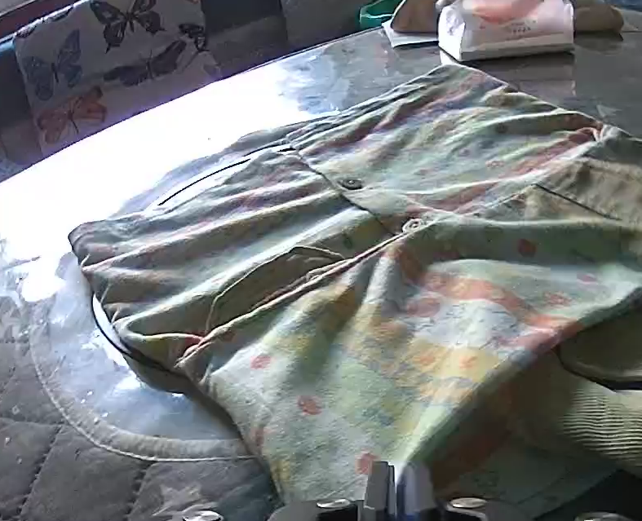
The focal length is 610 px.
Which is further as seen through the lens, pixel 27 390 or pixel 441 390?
pixel 27 390

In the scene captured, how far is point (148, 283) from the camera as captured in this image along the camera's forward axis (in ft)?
1.085

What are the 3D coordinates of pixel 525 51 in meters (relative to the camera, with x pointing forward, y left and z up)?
(0.544, -0.193, 0.208)

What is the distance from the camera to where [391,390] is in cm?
20.6

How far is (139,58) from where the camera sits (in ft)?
5.766

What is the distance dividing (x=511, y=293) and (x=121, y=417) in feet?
0.574

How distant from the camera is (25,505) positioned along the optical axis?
0.716 ft

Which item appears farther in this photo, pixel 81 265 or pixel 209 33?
pixel 209 33

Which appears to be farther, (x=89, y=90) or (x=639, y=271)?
(x=89, y=90)

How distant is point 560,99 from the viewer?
450 millimetres

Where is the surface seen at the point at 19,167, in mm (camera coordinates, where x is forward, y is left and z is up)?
(1571, 863, 282)

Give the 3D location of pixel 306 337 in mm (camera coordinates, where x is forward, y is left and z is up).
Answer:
(238, 6, -30)

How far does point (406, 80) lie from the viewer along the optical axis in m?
0.542

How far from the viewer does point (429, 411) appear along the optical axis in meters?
0.189

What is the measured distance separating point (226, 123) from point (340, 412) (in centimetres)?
38.7

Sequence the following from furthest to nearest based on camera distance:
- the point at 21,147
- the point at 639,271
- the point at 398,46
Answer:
1. the point at 21,147
2. the point at 398,46
3. the point at 639,271

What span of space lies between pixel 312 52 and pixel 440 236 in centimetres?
47.9

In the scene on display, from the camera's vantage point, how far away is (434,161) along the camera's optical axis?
1.289 feet

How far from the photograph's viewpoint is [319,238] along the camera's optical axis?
32.4 cm

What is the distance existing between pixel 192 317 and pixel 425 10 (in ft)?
1.782

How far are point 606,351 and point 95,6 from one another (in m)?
1.873

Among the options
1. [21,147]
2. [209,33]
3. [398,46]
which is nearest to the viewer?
[398,46]

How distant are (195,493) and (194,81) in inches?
70.31
